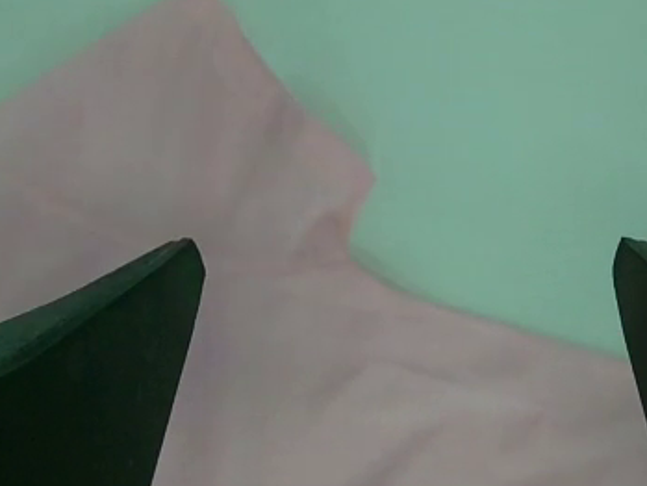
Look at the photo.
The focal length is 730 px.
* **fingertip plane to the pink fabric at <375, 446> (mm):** 28
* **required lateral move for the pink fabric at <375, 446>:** left
